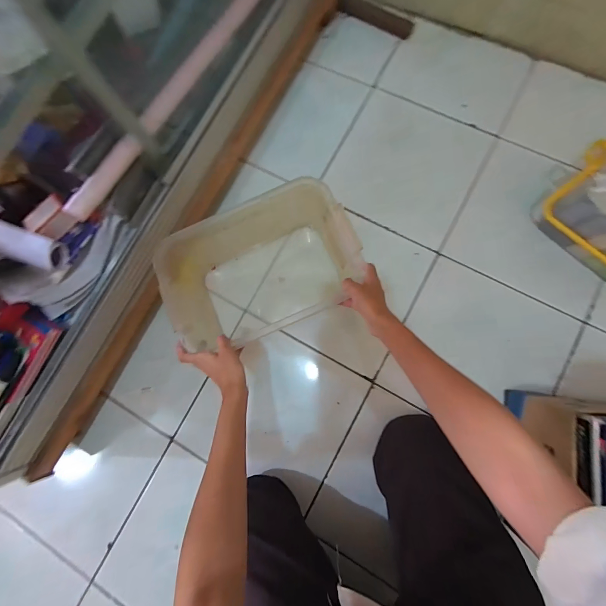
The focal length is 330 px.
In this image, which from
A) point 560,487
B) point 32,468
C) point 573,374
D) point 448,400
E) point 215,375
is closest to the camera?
point 560,487

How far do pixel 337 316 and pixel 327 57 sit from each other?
2.025ft

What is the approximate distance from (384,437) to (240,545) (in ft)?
1.116

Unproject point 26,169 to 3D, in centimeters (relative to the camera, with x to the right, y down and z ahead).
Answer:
(-47.7, -23.1, 53.7)

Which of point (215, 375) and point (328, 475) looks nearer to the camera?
point (215, 375)

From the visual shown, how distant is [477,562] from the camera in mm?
427

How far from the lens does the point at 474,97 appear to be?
707 millimetres

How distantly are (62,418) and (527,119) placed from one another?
107.7 cm

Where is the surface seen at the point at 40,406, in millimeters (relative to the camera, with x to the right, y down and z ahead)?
(-414, 161, 515)

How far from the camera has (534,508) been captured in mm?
275

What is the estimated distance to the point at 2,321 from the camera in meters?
0.505

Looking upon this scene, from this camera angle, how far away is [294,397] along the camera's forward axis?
26.55 inches

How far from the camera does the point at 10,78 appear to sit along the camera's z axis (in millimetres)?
303

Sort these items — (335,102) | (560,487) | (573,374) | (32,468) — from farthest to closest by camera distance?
(335,102) → (573,374) → (32,468) → (560,487)

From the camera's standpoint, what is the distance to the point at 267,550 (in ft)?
1.538

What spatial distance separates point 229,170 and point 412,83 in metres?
0.462

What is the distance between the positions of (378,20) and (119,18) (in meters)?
0.574

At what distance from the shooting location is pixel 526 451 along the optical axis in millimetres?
296

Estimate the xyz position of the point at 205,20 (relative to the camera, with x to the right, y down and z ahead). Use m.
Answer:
(-0.176, -0.511, 0.554)

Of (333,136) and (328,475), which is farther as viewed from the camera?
(333,136)

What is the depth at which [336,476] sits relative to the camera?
0.651m

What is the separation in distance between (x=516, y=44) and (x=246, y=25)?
59.5 cm
